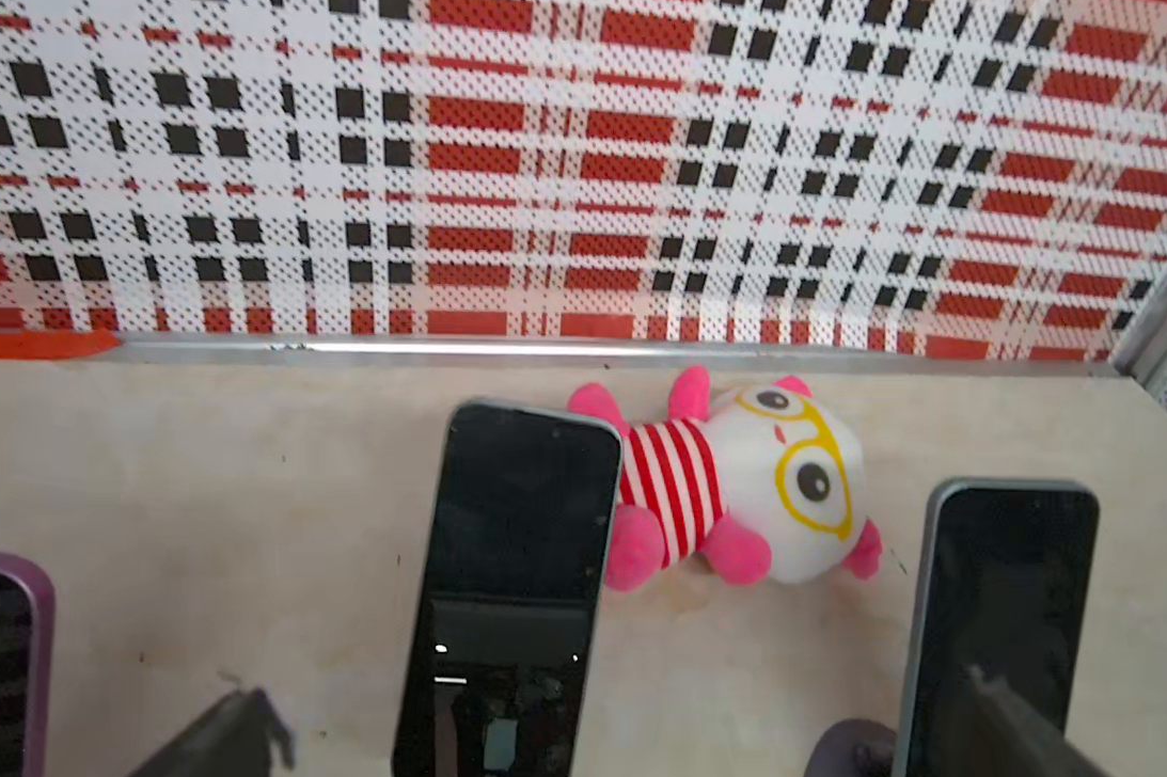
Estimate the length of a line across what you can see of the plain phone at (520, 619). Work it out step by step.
Actual size ~ 6.9 cm
Edge pixels: (418, 602), (592, 631)
Size in pixels = sqrt((592 - 418)**2 + (631 - 602)**2) = 176 px
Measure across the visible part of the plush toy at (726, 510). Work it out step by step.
Actual size ~ 10.6 cm
Edge pixels: (721, 397), (730, 583)
Size in pixels = sqrt((730 - 721)**2 + (583 - 397)**2) = 186 px
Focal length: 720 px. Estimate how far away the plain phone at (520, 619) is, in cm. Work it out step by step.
Distance = focal length * actual size / size in pixels = 720 * 6.9 / 176 = 28.2 cm
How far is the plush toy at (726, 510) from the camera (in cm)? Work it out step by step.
Distance = focal length * actual size / size in pixels = 720 * 10.6 / 186 = 41.0 cm
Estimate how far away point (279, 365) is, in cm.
54.7
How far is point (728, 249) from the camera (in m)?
0.632
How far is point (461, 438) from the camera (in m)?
0.282
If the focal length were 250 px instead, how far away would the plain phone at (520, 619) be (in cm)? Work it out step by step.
Distance = focal length * actual size / size in pixels = 250 * 6.9 / 176 = 9.8 cm
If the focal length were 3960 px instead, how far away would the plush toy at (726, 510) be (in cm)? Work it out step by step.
Distance = focal length * actual size / size in pixels = 3960 * 10.6 / 186 = 225.7 cm
